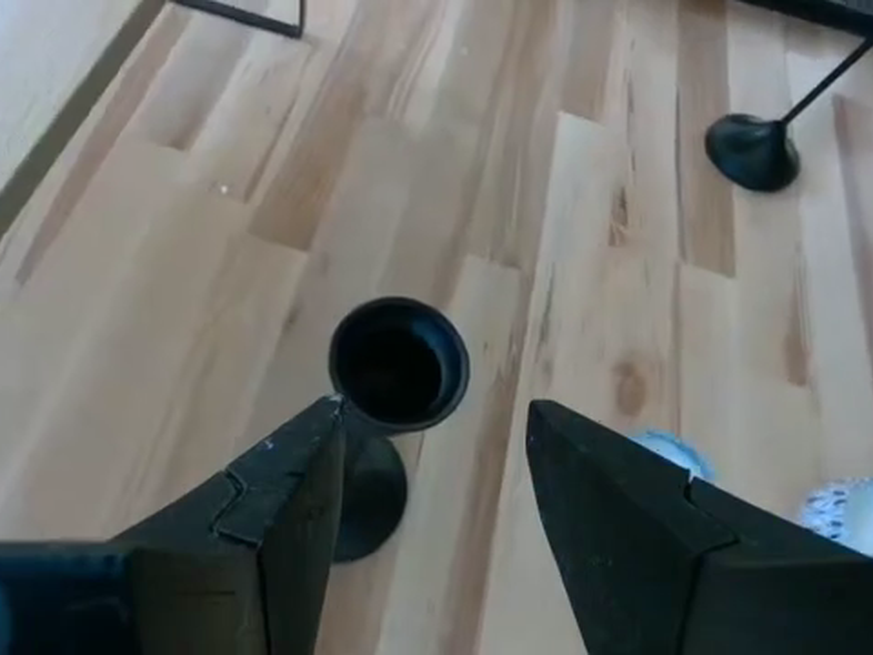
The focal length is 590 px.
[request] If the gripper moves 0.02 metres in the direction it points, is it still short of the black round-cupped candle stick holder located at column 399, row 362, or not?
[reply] Yep
